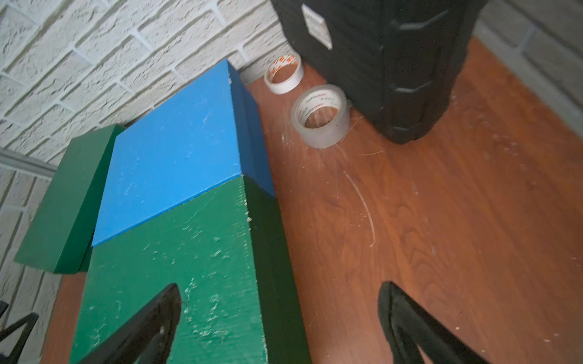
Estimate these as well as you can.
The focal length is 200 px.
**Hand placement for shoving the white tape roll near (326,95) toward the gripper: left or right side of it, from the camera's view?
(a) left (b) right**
(b) right

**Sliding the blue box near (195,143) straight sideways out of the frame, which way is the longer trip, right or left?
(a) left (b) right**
(b) right

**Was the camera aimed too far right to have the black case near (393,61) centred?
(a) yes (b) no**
(b) no

